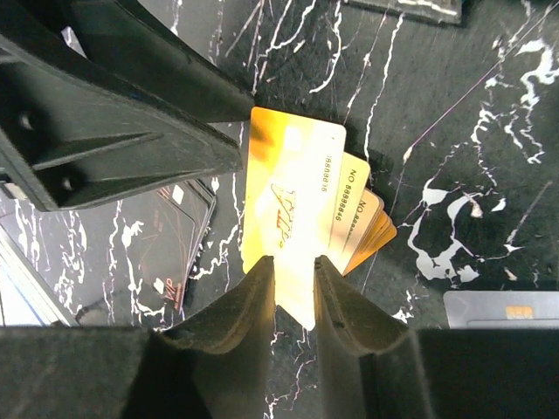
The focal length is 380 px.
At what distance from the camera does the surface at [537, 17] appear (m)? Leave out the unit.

0.114

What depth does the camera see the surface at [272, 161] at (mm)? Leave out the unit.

186

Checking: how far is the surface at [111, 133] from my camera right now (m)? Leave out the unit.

0.156

